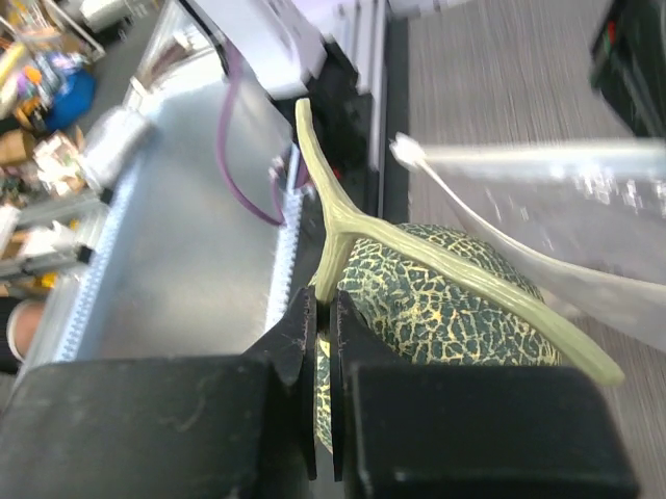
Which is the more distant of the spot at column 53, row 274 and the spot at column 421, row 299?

The farther one is the spot at column 53, row 274.

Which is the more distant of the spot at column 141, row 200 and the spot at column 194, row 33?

The farther one is the spot at column 194, row 33.

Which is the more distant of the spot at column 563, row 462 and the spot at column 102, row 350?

The farther one is the spot at column 102, row 350.

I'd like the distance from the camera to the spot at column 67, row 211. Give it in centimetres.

The depth is 76 cm.

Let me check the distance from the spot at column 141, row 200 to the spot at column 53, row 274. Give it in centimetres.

roughly 21 cm

